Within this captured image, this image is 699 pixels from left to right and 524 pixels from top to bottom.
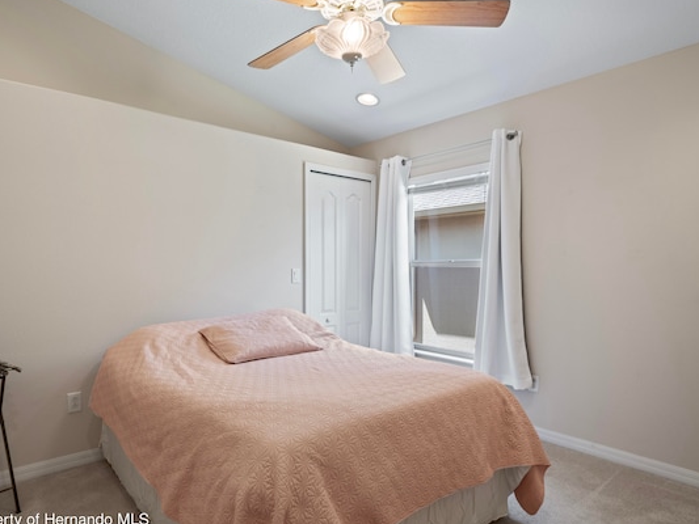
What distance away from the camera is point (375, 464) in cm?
143

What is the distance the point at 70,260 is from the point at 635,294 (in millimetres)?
3389

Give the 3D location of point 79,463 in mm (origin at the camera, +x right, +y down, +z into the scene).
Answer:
(-1614, 1202, 2439)

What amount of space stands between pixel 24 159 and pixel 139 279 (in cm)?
92

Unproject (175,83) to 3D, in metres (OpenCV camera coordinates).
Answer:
(-1.34, -1.38, 3.20)

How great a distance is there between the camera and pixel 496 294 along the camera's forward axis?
313 cm

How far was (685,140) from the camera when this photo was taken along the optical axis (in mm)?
2478

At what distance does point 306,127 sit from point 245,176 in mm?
1080

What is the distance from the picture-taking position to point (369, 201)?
408cm

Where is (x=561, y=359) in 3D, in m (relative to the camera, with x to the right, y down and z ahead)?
(1.43, 0.66, 2.93)

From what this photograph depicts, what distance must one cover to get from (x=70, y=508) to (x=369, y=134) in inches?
139

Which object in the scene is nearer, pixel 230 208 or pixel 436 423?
pixel 436 423

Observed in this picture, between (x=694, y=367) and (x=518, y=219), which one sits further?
(x=518, y=219)

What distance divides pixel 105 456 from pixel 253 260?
1.60m

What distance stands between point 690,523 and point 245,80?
3831 mm

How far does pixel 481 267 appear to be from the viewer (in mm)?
3272

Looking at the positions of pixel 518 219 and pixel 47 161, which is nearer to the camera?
pixel 47 161

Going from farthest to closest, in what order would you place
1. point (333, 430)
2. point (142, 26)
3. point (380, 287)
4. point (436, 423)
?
point (380, 287) → point (142, 26) → point (436, 423) → point (333, 430)

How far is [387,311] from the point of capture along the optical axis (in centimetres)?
383

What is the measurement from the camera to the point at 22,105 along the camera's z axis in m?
2.28

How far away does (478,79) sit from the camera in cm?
300

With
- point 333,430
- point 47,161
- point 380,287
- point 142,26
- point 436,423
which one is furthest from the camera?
point 380,287

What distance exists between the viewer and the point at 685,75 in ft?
8.13
